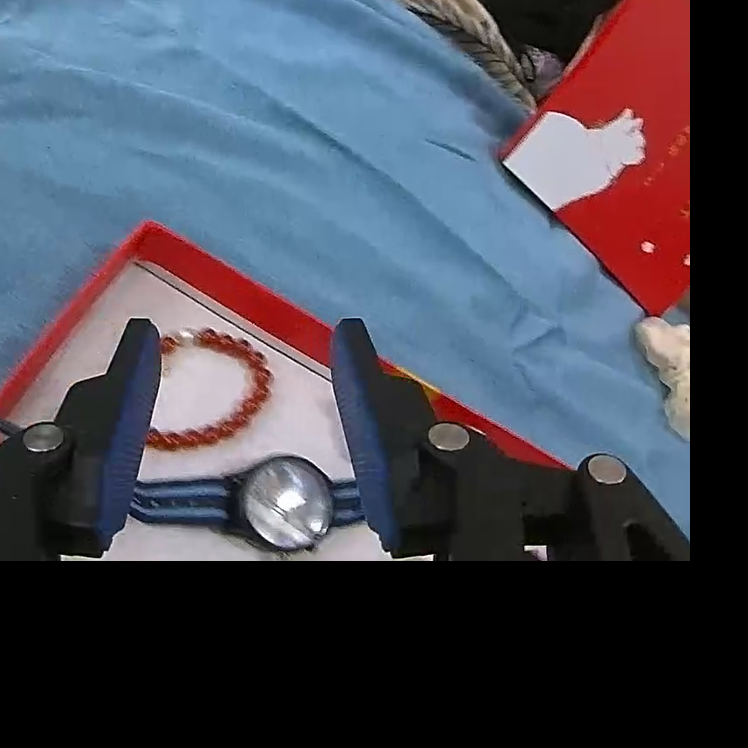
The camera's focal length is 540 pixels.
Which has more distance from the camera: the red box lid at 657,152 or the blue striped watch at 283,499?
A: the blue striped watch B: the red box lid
B
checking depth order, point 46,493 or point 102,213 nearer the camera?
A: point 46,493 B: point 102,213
A
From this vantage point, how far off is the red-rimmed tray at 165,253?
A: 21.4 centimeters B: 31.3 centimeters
A
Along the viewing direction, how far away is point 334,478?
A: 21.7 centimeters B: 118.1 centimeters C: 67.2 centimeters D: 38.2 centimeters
A
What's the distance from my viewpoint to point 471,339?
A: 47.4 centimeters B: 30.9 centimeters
B
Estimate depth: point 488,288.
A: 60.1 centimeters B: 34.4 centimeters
B
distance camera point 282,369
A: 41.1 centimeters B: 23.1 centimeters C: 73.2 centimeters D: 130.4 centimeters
B
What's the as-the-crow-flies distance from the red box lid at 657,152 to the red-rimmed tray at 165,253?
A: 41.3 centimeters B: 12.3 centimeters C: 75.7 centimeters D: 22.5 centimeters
A
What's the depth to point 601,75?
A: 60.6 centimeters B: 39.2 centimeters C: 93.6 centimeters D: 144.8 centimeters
B
